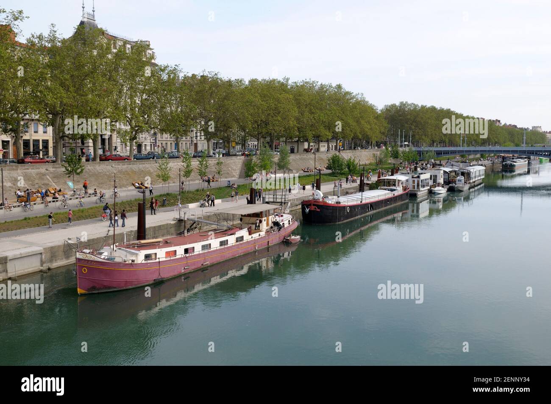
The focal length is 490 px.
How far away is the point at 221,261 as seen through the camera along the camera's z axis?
4122 cm

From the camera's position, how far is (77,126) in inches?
2421

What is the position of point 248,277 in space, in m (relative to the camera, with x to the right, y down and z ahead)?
(-2.14, 5.97, 38.84)

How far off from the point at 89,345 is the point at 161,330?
3.95 metres

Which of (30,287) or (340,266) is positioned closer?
(30,287)

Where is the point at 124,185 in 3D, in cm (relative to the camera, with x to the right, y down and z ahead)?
(-1985, -212, 6431)

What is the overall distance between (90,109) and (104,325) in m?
38.0

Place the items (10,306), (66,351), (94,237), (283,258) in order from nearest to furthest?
(66,351)
(10,306)
(94,237)
(283,258)

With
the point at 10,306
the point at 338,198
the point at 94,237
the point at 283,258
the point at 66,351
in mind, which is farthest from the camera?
the point at 338,198

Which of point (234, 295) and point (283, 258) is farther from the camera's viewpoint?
point (283, 258)

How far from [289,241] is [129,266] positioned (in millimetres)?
20772

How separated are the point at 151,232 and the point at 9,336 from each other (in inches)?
657

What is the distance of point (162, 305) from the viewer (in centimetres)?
3177

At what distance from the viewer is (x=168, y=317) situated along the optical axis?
2988cm

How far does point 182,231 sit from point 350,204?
27212 mm

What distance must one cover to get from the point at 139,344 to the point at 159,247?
35.6 ft

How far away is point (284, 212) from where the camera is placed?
182 ft

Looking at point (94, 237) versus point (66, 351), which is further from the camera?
point (94, 237)

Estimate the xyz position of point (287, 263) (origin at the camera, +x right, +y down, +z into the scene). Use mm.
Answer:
(1034, 5453, 43312)

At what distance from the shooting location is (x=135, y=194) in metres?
57.4

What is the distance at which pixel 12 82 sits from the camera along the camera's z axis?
5034 centimetres

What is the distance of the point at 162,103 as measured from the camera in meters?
74.1
